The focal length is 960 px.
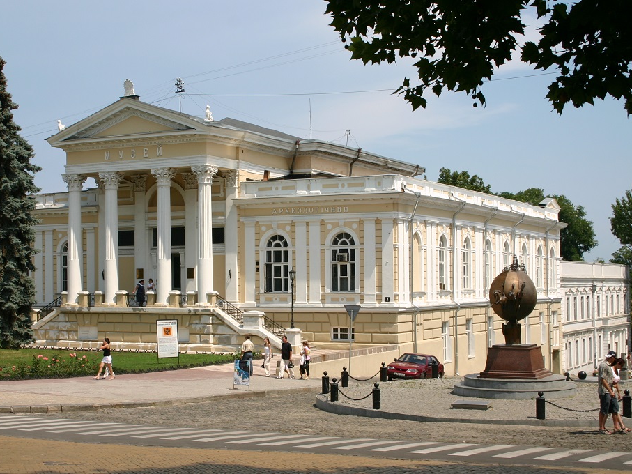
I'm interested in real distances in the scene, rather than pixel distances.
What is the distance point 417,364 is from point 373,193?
10.4 metres

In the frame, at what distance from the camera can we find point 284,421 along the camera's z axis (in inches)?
992

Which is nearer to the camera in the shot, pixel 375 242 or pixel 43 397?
pixel 43 397

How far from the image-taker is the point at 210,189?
4932cm

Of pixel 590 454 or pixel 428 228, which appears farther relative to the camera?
pixel 428 228

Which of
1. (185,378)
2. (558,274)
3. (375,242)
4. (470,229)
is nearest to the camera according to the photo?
(185,378)

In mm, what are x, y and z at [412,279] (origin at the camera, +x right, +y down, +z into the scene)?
(4874, 2175, 49027)

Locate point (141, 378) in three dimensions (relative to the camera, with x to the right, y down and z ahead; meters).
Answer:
(-6.58, 5.36, 36.07)

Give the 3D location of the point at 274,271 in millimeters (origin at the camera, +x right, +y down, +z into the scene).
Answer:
(-2166, 1817, 50579)

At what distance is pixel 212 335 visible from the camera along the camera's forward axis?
47702mm

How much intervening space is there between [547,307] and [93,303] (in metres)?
34.1

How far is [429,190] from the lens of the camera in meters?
51.5

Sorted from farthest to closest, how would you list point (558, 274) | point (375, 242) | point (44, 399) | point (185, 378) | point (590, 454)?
point (558, 274) > point (375, 242) > point (185, 378) > point (44, 399) > point (590, 454)

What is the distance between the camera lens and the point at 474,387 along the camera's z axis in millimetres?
30375

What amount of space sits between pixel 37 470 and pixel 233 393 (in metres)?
16.7

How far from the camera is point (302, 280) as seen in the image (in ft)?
162

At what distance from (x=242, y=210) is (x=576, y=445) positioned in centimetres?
3220

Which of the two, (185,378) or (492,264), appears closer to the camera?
(185,378)

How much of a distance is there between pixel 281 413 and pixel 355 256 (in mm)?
21913

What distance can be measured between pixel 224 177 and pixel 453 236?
13.3m

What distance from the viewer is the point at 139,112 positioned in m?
50.0

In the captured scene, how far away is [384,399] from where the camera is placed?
3008 cm

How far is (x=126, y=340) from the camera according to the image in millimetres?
49725
